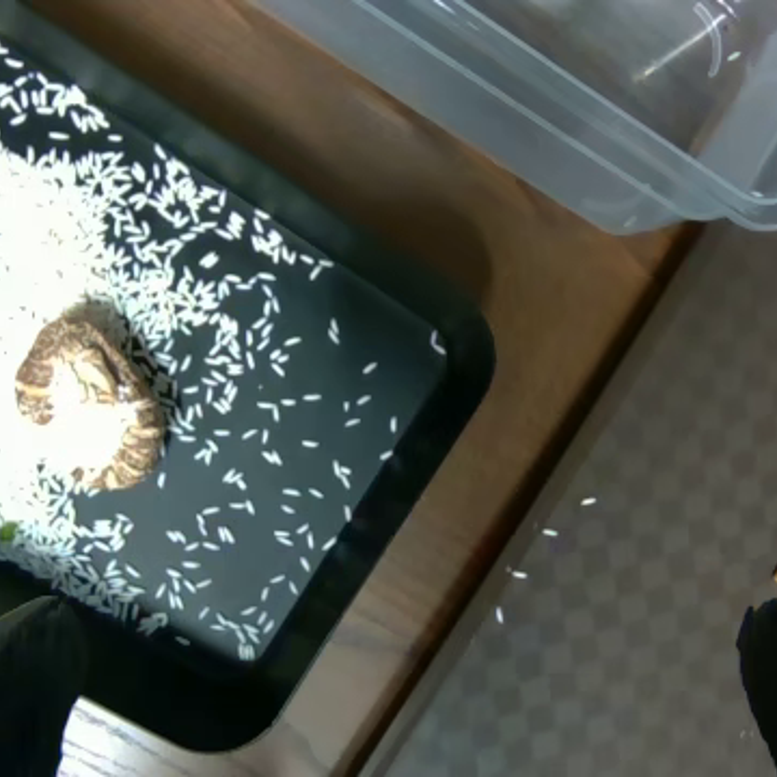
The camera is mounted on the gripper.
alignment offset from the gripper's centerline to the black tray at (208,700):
Left by 8.1 centimetres and down by 15.7 centimetres.
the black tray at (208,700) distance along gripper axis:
12.1 centimetres.
